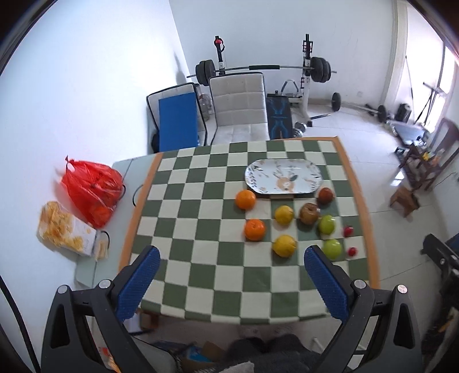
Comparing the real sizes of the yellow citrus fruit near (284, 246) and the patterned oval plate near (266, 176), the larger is the patterned oval plate.
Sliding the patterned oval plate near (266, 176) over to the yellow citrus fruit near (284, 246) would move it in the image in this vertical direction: down.
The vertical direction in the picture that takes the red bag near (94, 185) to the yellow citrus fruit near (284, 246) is down.
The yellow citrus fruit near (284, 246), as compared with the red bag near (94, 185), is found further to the right in the image.
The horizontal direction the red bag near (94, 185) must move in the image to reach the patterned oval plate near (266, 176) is right.
